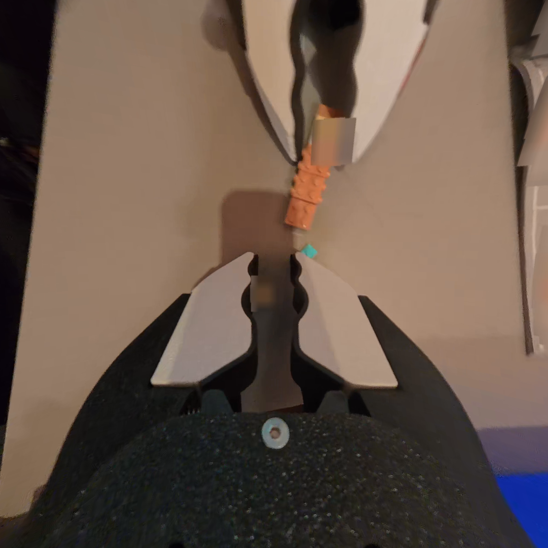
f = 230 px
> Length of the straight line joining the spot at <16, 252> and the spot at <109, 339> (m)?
0.086 m
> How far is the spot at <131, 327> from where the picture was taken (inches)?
6.2 in
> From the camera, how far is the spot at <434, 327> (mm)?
153 mm
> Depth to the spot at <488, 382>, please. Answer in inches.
6.0 in
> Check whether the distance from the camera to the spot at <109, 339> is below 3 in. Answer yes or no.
no
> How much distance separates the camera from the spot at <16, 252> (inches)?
6.2 in
